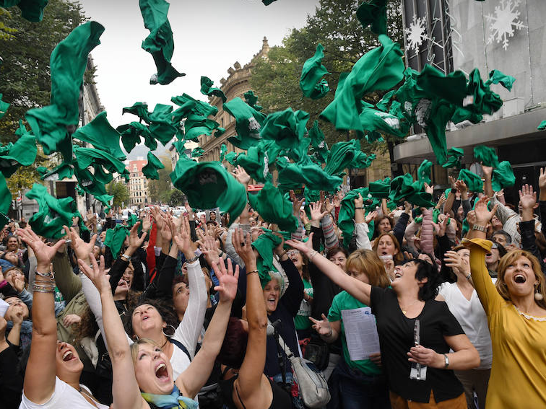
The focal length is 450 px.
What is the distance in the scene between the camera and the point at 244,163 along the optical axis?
2.87 m

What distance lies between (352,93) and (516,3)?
15536 mm

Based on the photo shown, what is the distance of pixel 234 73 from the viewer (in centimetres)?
4944

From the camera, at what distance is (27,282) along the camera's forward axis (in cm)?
586

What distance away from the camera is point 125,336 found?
7.08 ft

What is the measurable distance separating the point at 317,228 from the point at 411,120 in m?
1.72

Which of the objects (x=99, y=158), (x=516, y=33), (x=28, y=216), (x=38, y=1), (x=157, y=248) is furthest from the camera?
(x=28, y=216)

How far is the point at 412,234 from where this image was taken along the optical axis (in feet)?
19.6

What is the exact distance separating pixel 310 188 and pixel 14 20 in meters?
16.0

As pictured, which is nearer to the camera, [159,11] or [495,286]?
[159,11]

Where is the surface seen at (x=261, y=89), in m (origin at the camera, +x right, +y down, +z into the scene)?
(-0.66, -6.83, 26.87)

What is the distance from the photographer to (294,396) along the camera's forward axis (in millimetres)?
3045

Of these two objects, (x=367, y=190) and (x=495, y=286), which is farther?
(x=367, y=190)

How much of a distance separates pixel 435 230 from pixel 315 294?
1842 millimetres

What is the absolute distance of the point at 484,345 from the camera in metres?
3.40

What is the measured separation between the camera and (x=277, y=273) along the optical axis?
11.2ft

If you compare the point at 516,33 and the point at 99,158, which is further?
the point at 516,33

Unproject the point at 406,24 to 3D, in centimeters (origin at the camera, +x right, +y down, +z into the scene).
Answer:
(596, -804, 2035)

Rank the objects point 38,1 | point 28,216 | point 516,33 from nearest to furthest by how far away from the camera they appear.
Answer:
point 38,1 < point 516,33 < point 28,216

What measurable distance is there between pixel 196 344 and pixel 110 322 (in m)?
1.05

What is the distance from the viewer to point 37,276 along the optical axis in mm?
2274

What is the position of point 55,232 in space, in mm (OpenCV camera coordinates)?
(-1440, 187, 3009)

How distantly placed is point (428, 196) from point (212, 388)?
2.71 metres
